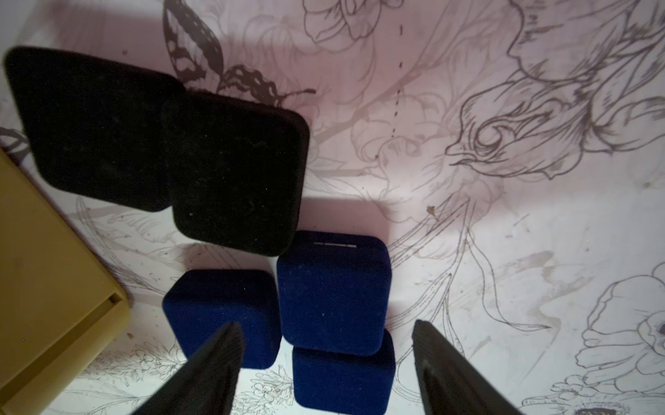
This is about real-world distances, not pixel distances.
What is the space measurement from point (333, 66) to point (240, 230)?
7.3 cm

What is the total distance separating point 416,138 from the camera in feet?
0.327

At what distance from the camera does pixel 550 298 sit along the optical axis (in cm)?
12.4

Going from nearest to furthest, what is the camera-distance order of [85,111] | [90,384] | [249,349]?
[85,111] < [249,349] < [90,384]

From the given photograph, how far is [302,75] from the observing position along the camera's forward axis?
9.5 centimetres

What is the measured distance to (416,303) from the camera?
0.135 m

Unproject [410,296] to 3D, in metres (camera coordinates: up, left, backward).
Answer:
(-0.049, -0.048, -0.133)

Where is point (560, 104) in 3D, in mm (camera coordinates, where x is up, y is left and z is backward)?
(35, -89, -89)

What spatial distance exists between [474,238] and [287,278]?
9.3 cm

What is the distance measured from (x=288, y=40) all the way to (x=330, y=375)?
15.7 centimetres

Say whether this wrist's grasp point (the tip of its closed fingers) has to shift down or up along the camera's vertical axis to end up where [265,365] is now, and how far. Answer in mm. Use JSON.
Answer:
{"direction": "down", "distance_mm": 37}

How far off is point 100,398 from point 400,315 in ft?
0.976

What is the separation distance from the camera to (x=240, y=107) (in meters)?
0.081

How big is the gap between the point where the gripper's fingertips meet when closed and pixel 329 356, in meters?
0.045

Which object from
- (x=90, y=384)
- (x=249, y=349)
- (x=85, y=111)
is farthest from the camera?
(x=90, y=384)

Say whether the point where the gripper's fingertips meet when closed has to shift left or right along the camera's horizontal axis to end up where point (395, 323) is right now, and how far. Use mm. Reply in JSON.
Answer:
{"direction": "right", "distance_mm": 41}

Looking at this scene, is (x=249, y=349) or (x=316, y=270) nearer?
(x=316, y=270)

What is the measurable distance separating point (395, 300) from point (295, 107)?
0.366 ft

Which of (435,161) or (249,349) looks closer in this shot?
(435,161)

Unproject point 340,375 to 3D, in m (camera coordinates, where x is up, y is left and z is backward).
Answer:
(-0.090, -0.008, -0.131)

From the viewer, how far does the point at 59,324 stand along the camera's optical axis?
0.124 m

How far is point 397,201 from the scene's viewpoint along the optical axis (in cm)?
11.2

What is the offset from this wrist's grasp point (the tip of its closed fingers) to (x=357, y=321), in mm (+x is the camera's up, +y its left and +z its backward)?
(-3, -14, -18)

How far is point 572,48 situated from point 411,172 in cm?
6.6

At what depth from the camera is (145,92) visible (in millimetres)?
83

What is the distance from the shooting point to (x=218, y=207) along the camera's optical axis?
95 millimetres

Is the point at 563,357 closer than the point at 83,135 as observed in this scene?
No
